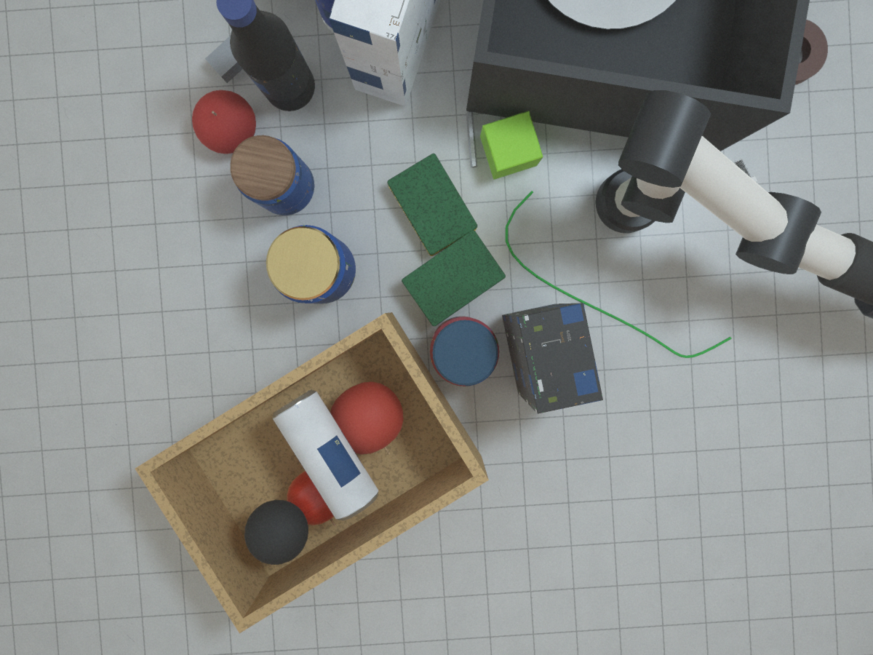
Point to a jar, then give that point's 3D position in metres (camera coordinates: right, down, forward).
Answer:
(464, 351), at (0.029, 0.024, 0.747)

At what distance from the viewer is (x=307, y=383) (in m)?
0.851

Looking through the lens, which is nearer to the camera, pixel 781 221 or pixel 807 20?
pixel 781 221

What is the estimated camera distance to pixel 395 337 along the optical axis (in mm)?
732

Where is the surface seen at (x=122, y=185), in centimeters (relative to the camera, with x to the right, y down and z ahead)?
(-36.8, -16.6, 84.8)

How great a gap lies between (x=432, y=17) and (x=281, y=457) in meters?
0.537

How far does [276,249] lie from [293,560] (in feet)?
1.239

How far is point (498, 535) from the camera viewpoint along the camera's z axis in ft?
2.818

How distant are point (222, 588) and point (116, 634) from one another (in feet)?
0.742

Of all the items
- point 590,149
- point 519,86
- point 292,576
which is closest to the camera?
point 519,86

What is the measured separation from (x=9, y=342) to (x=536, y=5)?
28.85 inches

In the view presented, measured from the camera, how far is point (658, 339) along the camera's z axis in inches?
33.56

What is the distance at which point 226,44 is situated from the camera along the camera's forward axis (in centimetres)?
82.0

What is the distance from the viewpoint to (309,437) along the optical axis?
0.737 metres

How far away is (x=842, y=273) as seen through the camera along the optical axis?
0.676 metres

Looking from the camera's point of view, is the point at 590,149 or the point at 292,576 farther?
the point at 590,149

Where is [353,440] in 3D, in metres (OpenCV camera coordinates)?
(-0.089, 0.121, 0.776)

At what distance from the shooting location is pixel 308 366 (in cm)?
73.3
